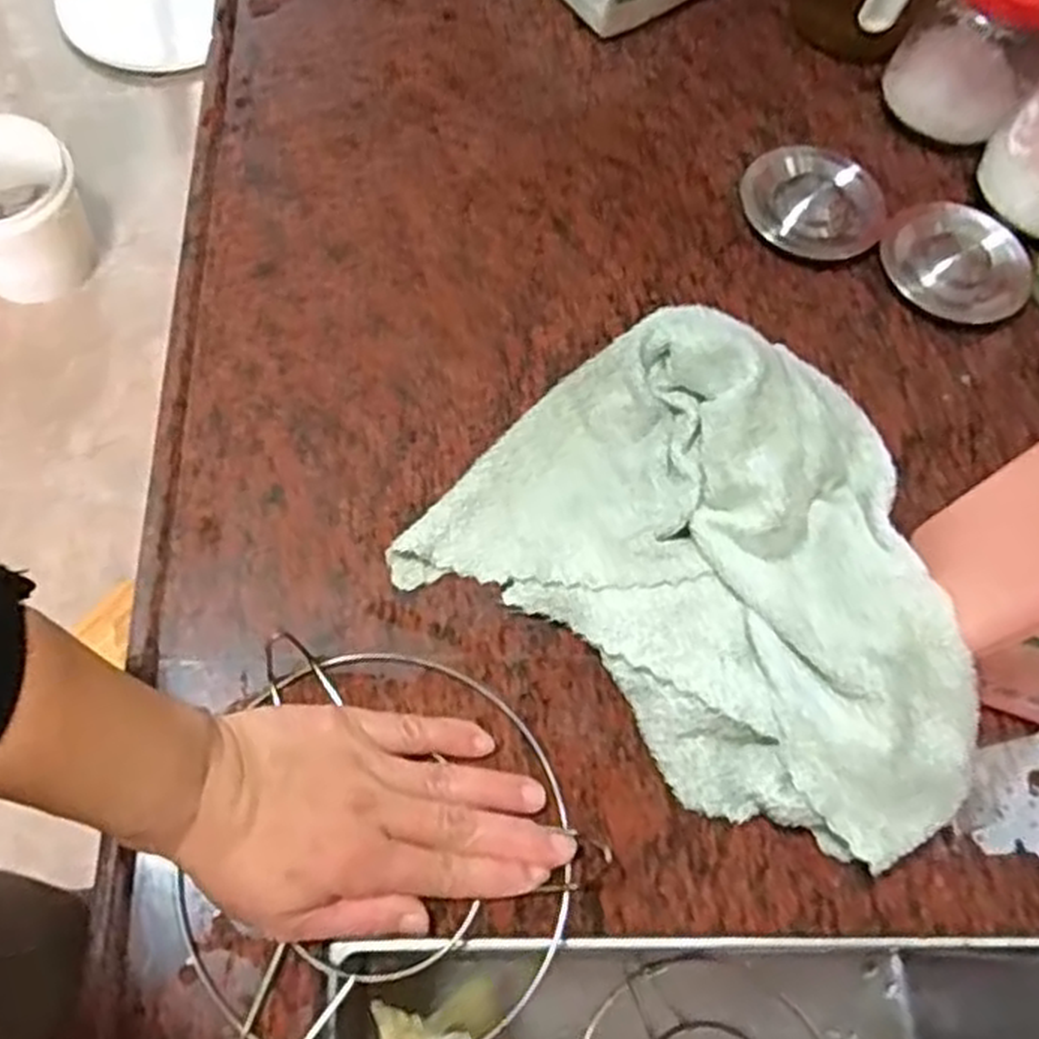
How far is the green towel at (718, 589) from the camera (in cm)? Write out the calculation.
Edge pixels: (494, 440), (967, 797)
Actual span ≈ 27.9 cm
Span in the image = sqrt((967 - 494)^2 + (797 - 440)^2) = 593 px
Focal length ≈ 890 px
Depth = focal length * actual span / span in the image = 890 * 27.9 / 593 = 41.9 cm
